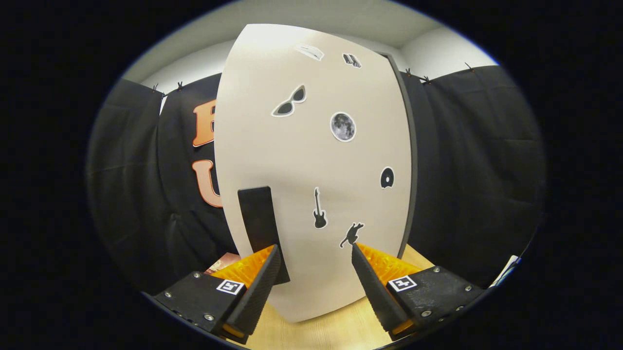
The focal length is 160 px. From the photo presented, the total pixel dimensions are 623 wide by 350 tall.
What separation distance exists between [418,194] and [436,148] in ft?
1.22

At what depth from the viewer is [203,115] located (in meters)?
0.64

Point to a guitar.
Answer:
(319, 210)

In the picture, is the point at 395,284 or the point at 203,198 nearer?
the point at 395,284

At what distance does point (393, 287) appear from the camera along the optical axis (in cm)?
6.9

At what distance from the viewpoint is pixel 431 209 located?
871 millimetres

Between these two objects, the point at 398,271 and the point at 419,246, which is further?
the point at 419,246

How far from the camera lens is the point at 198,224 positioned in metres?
0.69

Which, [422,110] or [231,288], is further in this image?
[422,110]

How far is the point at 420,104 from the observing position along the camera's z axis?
773mm

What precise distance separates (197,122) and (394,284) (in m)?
0.99

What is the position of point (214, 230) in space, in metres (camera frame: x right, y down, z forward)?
(-0.541, 0.301, 0.697)

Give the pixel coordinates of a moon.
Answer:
(343, 127)

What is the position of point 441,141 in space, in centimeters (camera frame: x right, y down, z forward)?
(84.3, -30.5, 79.3)

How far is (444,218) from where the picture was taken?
864 mm

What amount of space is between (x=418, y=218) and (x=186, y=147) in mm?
1503

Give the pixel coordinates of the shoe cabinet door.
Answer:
(311, 160)

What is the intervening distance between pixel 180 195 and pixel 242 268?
89.8 centimetres

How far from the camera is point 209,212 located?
684 millimetres

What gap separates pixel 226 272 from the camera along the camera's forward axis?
0.291 ft
